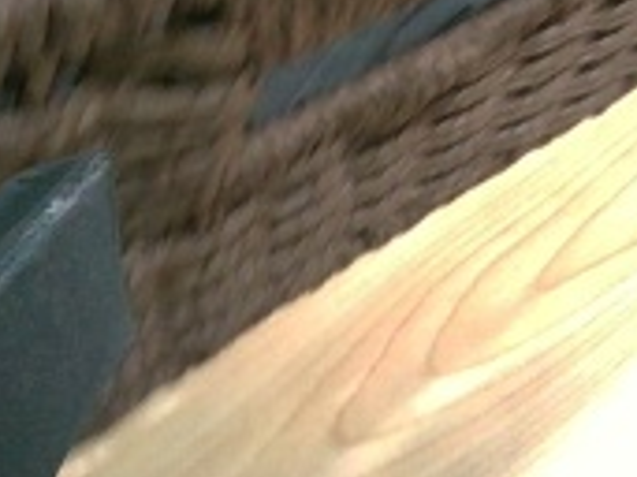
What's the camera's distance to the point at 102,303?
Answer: 3.6 in
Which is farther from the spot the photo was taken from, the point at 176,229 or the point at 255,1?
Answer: the point at 176,229
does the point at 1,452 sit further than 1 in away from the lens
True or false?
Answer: true
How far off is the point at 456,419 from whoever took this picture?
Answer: 7.3 in
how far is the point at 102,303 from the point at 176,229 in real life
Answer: 2.2 in
